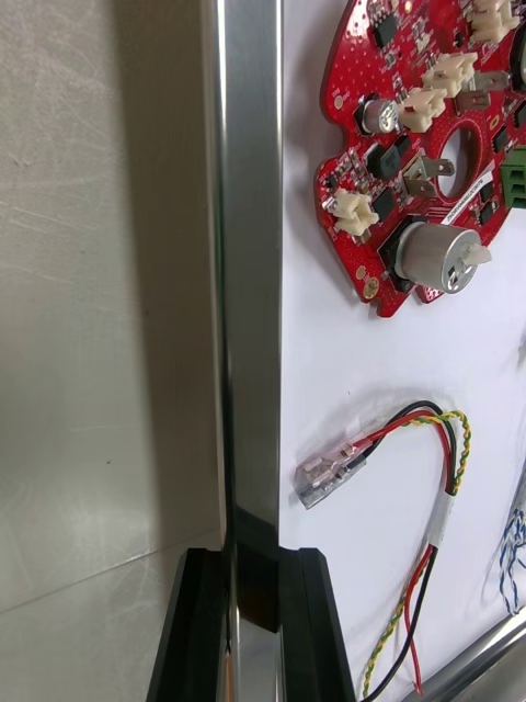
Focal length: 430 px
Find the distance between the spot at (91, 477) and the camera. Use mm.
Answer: 101 millimeters or so.
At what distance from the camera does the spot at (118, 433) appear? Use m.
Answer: 0.102 meters, roughly.
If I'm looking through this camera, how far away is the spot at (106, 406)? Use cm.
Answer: Approximately 9.8 centimeters.
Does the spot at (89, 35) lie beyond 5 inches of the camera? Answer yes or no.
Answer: No
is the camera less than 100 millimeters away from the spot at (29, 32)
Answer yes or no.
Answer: Yes
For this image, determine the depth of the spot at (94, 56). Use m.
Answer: Close to 0.078 meters.
